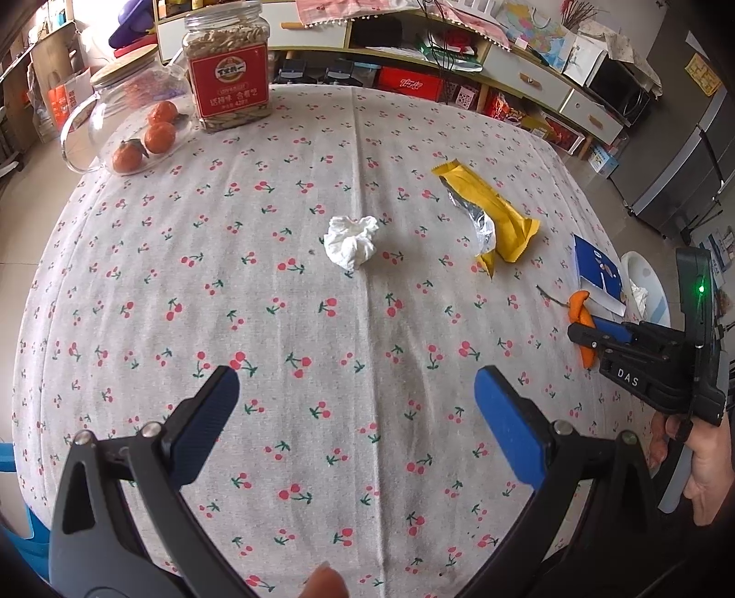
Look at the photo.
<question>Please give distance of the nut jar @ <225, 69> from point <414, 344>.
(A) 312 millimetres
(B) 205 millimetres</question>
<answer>A</answer>
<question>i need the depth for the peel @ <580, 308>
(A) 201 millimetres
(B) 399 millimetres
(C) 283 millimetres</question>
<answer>A</answer>
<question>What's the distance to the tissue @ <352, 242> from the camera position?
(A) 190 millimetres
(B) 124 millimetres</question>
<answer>A</answer>
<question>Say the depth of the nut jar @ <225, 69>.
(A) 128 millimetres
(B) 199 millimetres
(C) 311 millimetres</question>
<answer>B</answer>
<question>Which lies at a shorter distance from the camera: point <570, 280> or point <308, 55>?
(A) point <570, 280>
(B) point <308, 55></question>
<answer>A</answer>
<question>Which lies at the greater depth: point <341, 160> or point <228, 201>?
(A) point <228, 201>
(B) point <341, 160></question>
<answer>B</answer>
